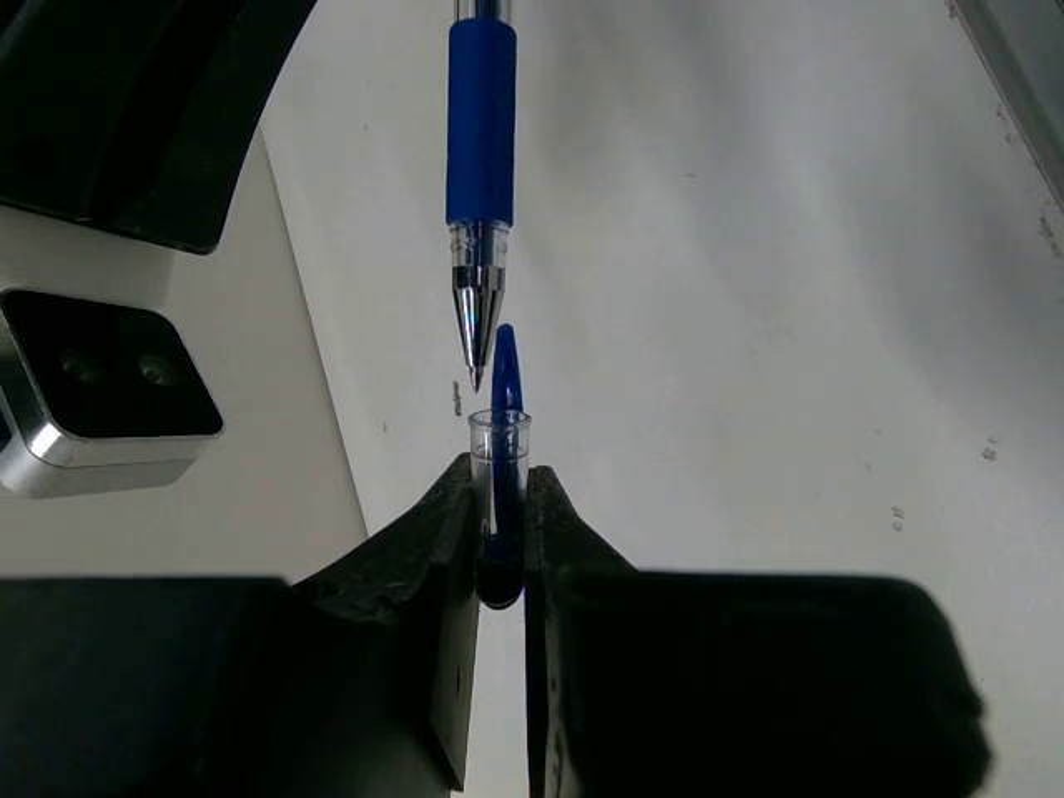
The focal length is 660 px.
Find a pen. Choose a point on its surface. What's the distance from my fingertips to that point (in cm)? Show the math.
Where the fingertips would meet: at (505, 478), depth ≈ 14.9 cm
Pen: at (482, 83), depth ≈ 9.7 cm
Forward = object depth - fingertip depth = 9.7 - 14.9 = -5.2 cm
Right of the fingertips ≈ -0.1 cm
Down from the fingertips ≈ -6.5 cm
Distance = √(forward² + right² + down²) = √((-5.2)² + (-0.1)² + (-6.5)²) = 8.3 cm
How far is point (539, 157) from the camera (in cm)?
37.3
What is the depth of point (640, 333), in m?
0.327
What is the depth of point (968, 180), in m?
0.198
